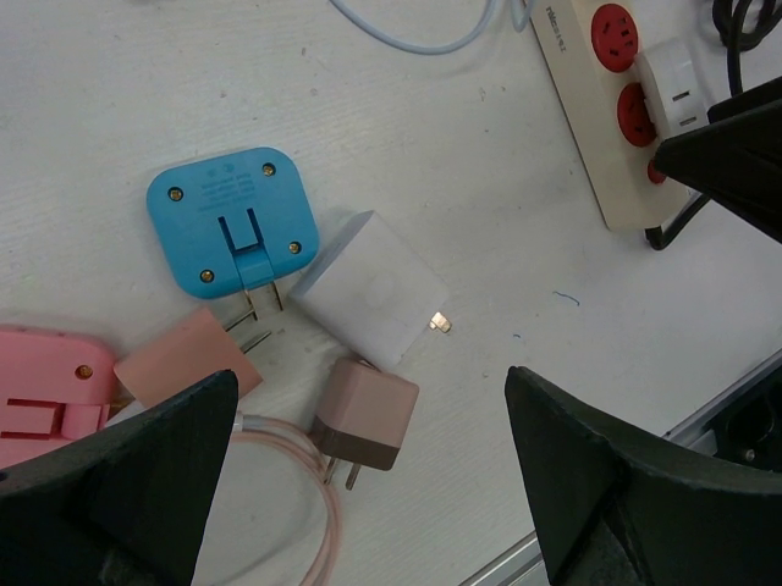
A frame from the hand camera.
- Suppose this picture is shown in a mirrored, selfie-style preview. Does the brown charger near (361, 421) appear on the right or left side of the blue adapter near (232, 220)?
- Left.
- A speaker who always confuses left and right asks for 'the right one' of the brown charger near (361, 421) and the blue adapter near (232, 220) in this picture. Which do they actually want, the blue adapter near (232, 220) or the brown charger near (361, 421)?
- The blue adapter.
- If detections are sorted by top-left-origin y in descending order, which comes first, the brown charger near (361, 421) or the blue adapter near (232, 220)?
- The brown charger.
